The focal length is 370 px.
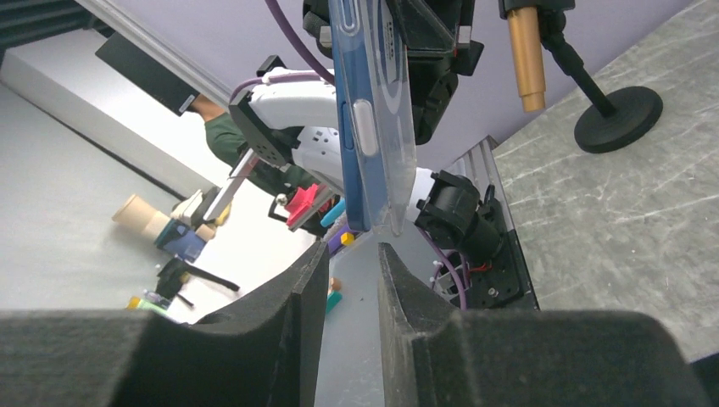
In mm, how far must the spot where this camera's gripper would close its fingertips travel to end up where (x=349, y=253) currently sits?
822

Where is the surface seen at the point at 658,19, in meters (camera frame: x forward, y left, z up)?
(0.587, -0.471, 0.293)

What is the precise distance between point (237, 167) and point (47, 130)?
273.6 centimetres

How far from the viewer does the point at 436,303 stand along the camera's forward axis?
0.083m

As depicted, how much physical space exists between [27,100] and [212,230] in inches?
65.55

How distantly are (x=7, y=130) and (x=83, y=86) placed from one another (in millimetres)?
559

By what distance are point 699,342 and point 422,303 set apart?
1.185ft

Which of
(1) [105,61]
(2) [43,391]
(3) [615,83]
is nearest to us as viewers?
(2) [43,391]

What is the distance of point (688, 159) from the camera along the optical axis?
1.327 ft

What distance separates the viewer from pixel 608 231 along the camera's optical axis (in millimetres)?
429

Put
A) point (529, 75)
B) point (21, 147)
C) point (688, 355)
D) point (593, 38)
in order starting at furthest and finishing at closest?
point (21, 147) → point (593, 38) → point (529, 75) → point (688, 355)

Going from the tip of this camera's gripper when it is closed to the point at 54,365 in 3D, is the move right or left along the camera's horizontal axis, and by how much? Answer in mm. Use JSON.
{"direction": "left", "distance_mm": 20}

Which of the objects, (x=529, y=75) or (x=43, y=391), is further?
(x=529, y=75)

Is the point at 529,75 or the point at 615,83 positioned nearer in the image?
the point at 529,75

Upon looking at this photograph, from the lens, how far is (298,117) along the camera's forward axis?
0.422 metres

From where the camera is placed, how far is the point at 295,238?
334.8cm

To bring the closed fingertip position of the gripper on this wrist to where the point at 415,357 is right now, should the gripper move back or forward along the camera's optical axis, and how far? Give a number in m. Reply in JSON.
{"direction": "back", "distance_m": 0.103}

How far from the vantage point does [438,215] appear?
0.471 meters

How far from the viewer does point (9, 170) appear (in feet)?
7.878

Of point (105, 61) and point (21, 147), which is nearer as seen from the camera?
point (105, 61)

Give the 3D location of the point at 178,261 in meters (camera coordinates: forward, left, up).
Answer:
(2.554, 1.310, -0.417)

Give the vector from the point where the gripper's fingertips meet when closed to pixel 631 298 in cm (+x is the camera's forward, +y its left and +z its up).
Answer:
(21.8, -27.3, -7.8)

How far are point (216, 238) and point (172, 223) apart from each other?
329mm

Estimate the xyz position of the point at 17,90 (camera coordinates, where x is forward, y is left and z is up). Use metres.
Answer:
(2.699, 2.583, 0.825)

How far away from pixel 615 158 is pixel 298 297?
0.533 m

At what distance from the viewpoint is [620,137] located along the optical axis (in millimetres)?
478

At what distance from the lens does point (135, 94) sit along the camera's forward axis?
301.0cm
